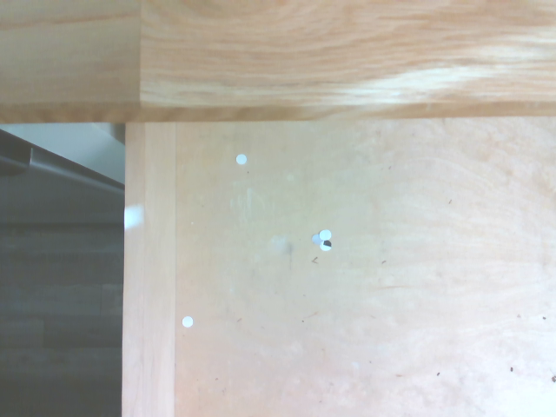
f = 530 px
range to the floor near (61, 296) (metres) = 1.23
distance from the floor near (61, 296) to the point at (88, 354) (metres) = 0.15
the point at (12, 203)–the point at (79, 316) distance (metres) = 0.31
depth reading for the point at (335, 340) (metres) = 0.36
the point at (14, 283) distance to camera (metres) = 1.24
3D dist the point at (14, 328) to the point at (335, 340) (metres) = 1.10
